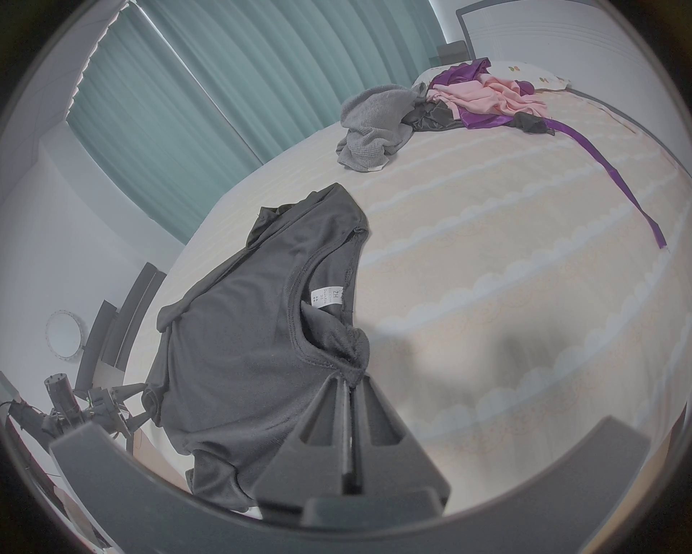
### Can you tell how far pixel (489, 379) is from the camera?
9.0 cm

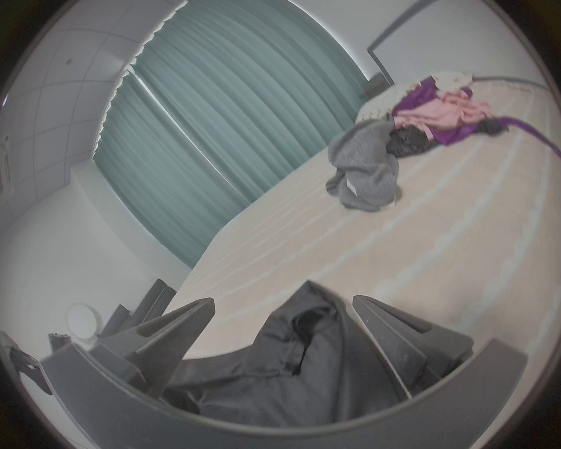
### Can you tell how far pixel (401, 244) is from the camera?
15.7 cm

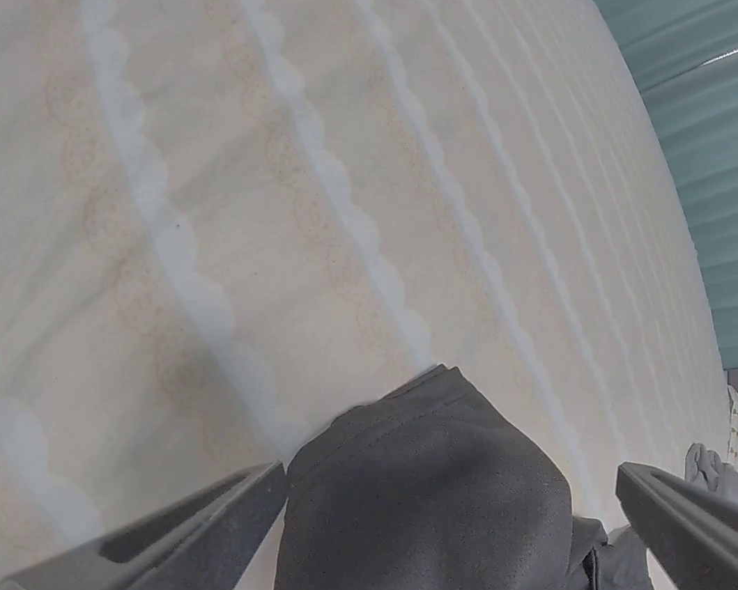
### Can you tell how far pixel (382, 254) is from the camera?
17.4 cm

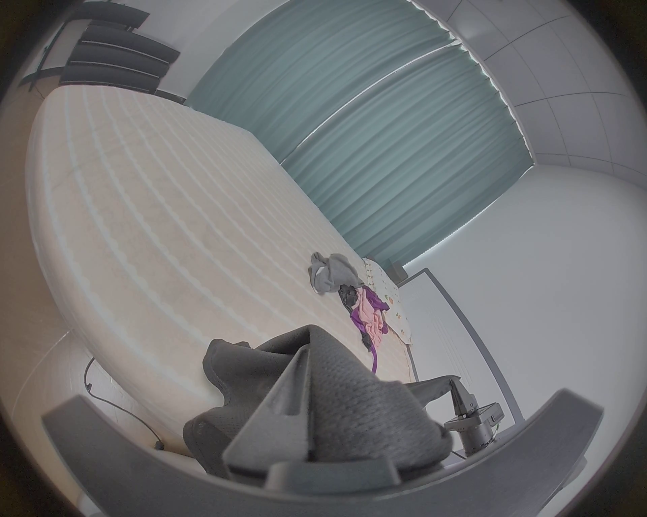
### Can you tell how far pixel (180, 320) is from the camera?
22.0 cm

